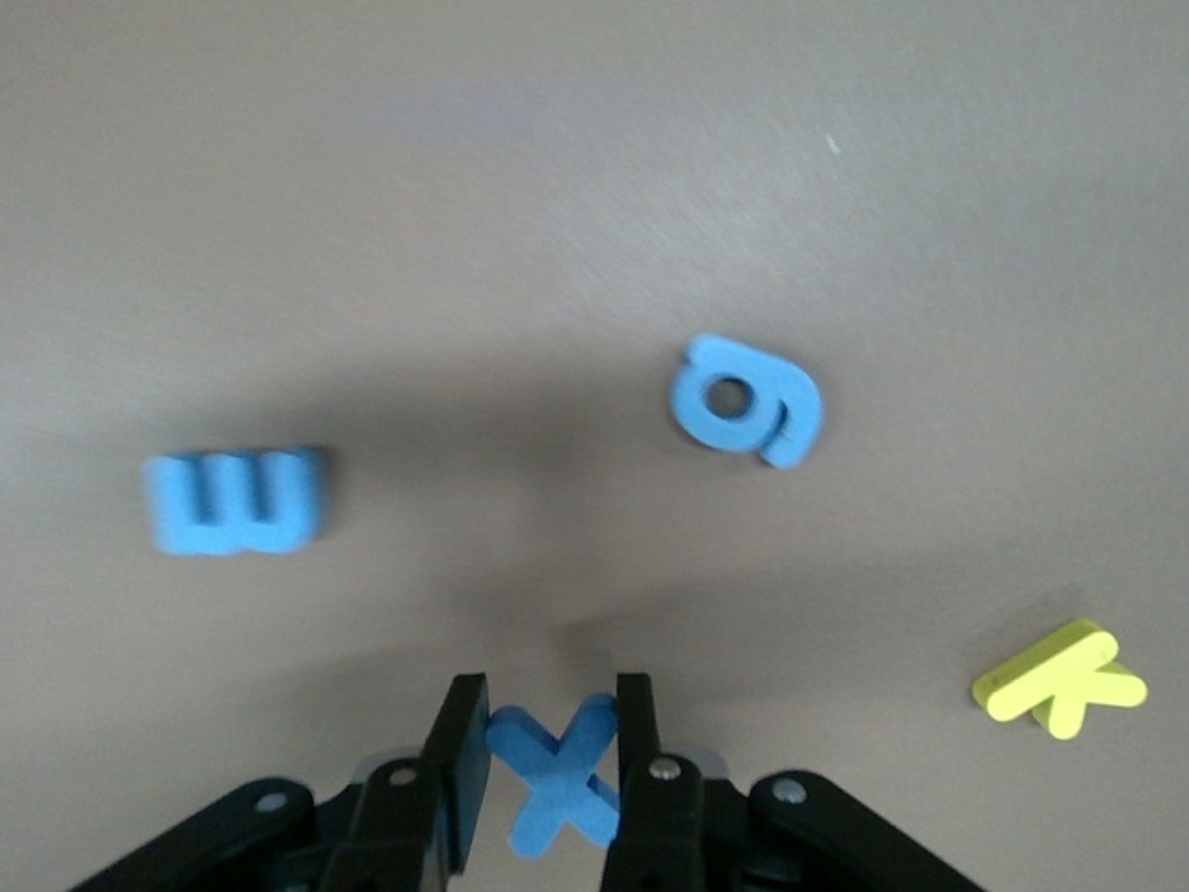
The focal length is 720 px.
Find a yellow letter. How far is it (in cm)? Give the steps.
Location: (1059, 679)
Edges: (1007, 722), (1117, 655)
Apparent size = sqrt((1117 - 1007)^2 + (722 - 655)^2) = 129 px
Physical size ≈ 2.9 cm
Distance = focal length * physical size / apparent size = 720 * 2.9 / 129 = 16.2 cm
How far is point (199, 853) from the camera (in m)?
0.097
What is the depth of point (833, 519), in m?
0.168
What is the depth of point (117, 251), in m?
0.161
